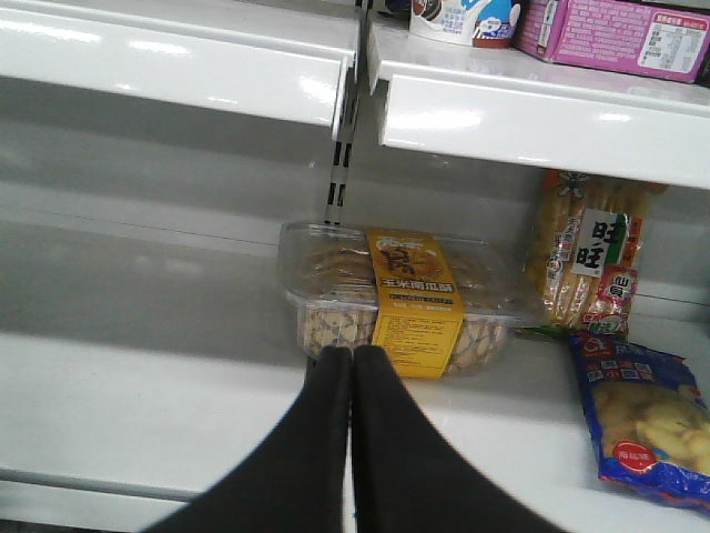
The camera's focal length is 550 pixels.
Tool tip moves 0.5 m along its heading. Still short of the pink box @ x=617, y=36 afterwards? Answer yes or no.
No
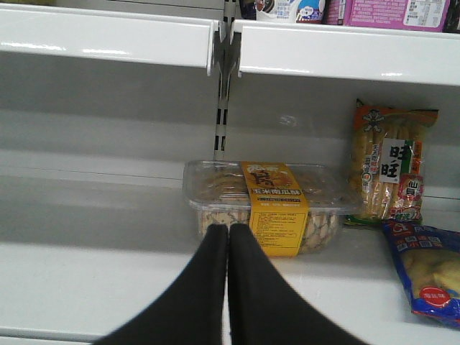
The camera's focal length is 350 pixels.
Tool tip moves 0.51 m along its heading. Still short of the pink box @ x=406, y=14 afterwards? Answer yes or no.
No
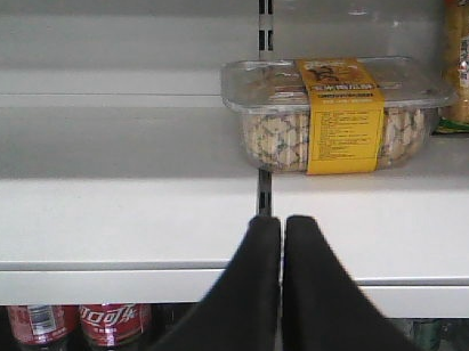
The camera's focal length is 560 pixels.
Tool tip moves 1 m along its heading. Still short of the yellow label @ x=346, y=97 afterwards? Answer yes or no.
No
